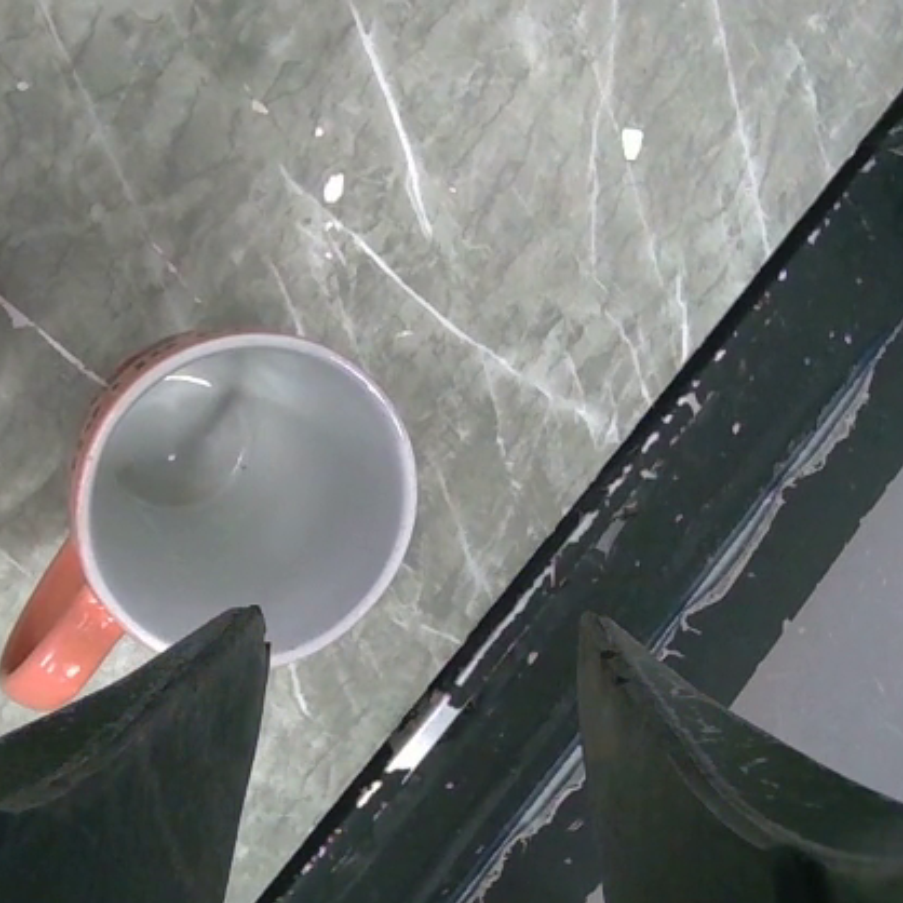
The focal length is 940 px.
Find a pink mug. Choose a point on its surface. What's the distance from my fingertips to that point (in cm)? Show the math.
Where the fingertips would meet: at (419, 634), depth ≈ 14.9 cm
Pink mug: at (247, 463), depth ≈ 26.5 cm
Forward = object depth − fingertip depth = 26.5 − 14.9 = 11.6 cm
Right of the fingertips ≈ -5.4 cm
Down from the fingertips ≈ -3.5 cm
Distance = √(forward² + right² + down²) = √(11.6² + (-5.4)² + (-3.5)²) = 13.3 cm
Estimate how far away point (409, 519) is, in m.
0.202
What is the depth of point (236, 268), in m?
0.258
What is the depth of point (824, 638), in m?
0.407
